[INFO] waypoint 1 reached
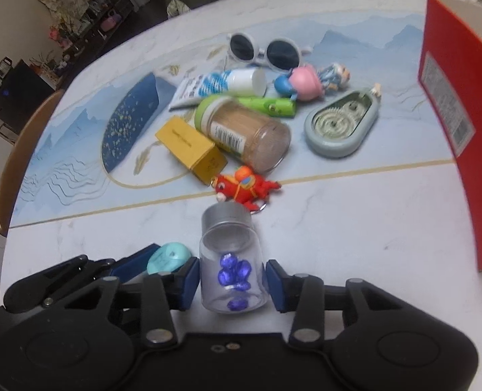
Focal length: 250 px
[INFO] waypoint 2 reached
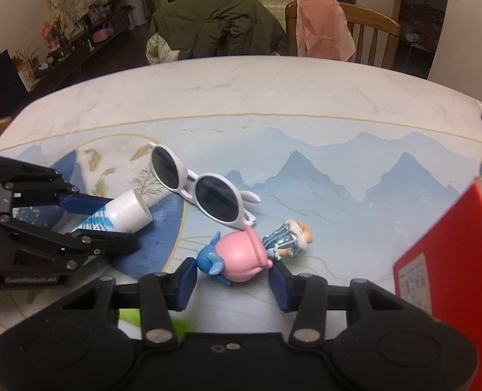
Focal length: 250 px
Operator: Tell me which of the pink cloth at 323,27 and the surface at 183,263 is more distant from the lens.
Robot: The pink cloth at 323,27
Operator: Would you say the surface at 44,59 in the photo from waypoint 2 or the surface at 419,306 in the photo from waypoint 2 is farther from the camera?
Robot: The surface at 44,59 in the photo from waypoint 2
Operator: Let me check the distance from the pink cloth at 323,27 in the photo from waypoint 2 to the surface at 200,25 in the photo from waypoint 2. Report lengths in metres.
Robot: Approx. 0.505m
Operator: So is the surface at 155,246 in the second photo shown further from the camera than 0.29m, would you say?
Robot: No
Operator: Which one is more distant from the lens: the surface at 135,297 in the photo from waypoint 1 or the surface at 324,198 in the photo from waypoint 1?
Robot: The surface at 324,198 in the photo from waypoint 1
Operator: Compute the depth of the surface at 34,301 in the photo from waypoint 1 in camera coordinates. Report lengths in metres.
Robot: Approx. 0.118m
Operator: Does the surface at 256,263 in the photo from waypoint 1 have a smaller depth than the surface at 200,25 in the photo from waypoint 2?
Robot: Yes
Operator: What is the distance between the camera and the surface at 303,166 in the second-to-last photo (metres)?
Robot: Approx. 0.206m
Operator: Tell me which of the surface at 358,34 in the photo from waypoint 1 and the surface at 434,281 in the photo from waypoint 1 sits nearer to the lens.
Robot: The surface at 434,281 in the photo from waypoint 1
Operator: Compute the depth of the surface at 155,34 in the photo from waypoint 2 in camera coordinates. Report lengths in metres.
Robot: Approx. 0.876m
